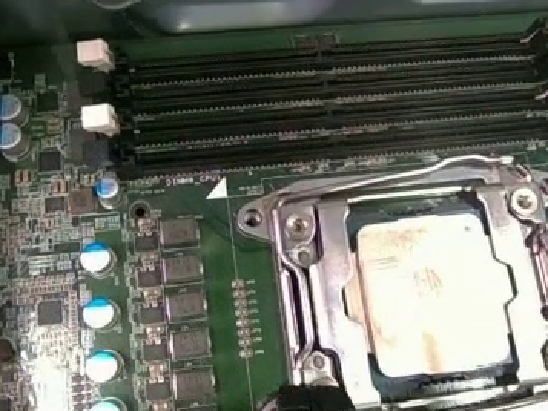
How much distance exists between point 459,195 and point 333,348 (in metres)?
0.060

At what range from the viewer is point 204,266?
176 mm

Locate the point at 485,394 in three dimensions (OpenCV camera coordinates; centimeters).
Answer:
(5.9, 5.2, 17.0)

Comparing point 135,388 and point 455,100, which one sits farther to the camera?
point 455,100

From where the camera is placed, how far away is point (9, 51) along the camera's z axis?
0.609 ft

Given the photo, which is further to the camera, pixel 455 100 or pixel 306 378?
pixel 455 100

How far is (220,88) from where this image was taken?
7.34 inches

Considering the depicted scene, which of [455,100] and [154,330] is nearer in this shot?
[154,330]

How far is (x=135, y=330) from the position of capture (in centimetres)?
16.9

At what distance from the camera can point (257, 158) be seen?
7.25 inches

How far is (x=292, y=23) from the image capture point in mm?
198

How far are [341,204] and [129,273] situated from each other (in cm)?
6.4

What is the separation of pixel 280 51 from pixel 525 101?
0.081m

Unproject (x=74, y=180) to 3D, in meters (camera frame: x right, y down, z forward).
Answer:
(-0.058, -0.007, 0.178)

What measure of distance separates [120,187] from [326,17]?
86mm

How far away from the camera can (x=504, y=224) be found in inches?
7.11

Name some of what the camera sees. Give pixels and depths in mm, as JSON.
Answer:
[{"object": "motherboard", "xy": [16, 269], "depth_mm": 170}, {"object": "cpu cover", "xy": [298, 284], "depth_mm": 173}]

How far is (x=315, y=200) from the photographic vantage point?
0.181 m
